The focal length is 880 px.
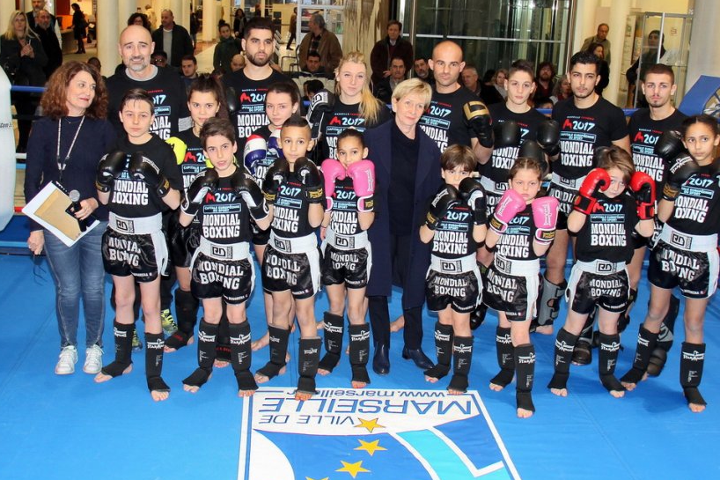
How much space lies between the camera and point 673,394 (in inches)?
178

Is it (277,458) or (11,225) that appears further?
(11,225)

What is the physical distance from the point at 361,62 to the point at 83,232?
162cm

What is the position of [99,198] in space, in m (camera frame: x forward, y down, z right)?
(4.18, -0.20, -1.24)

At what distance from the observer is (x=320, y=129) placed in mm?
4534

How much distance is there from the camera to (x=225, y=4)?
33.6m

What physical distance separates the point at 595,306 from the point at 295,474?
189 centimetres

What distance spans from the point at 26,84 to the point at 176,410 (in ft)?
22.1

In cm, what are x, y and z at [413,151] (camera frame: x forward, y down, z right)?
(442, -44, 27)

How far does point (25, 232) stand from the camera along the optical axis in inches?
271

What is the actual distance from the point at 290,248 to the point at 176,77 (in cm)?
126

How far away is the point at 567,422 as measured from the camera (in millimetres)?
4126

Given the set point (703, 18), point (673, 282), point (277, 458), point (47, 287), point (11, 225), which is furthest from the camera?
point (703, 18)

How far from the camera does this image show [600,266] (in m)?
4.25

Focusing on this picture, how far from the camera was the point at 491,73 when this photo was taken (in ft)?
30.8

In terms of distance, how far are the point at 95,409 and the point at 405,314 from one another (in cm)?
165

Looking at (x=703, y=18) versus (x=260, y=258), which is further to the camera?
(x=703, y=18)

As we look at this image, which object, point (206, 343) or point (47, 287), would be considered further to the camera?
point (47, 287)

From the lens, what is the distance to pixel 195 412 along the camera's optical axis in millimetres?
4084

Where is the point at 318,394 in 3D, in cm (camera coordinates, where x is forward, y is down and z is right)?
(431, 76, -21)

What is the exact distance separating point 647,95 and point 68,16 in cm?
2413

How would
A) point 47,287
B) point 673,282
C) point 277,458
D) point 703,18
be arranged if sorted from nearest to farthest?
point 277,458, point 673,282, point 47,287, point 703,18

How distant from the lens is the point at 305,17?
59.4 feet
